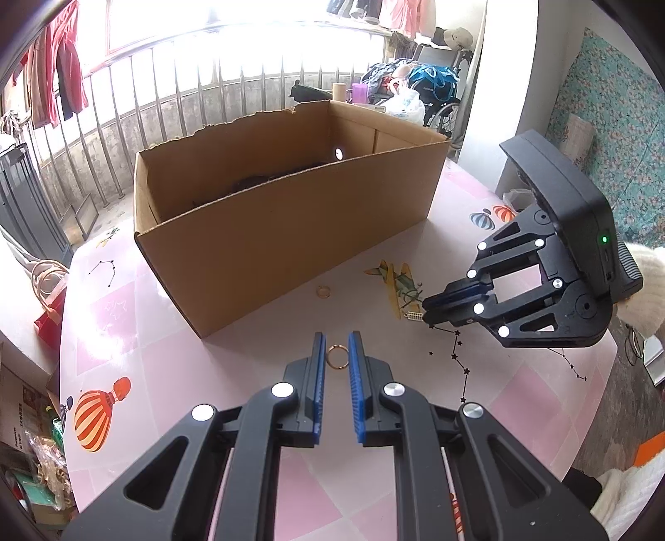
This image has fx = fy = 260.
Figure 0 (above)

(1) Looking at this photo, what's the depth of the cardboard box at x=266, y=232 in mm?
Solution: 166
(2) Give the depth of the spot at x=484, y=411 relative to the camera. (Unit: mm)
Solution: 61
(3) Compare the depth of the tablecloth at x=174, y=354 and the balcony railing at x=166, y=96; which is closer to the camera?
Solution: tablecloth
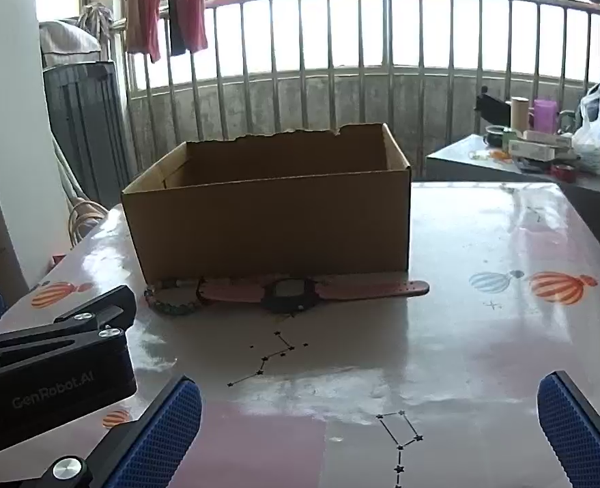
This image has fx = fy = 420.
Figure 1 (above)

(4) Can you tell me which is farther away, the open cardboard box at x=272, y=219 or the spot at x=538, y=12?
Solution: spot at x=538, y=12
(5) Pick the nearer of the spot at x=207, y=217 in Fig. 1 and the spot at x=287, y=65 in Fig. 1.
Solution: spot at x=207, y=217 in Fig. 1
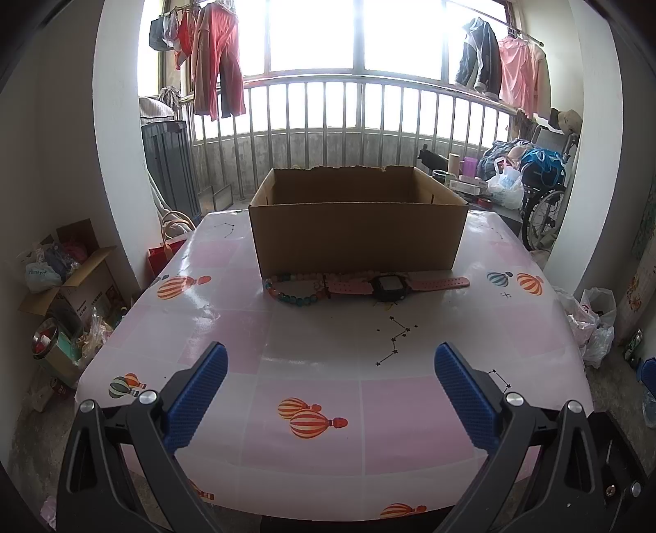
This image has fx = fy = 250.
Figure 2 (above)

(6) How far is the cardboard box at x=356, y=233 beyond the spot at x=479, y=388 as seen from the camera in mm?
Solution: 225
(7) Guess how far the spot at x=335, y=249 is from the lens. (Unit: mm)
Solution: 302
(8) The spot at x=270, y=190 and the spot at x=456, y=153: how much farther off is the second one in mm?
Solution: 1162
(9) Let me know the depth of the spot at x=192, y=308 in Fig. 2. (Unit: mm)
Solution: 281
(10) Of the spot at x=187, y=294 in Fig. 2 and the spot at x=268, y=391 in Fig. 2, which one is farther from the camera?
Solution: spot at x=187, y=294 in Fig. 2
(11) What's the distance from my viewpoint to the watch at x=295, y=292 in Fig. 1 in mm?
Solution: 366
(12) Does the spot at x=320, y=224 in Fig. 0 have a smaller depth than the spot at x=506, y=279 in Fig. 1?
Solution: yes
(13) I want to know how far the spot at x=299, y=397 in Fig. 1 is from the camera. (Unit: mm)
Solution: 274
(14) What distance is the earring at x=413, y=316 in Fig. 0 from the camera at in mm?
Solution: 221
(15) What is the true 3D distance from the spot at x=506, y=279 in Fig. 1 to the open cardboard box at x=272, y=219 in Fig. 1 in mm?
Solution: 230
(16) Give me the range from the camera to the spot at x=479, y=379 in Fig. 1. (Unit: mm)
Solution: 263
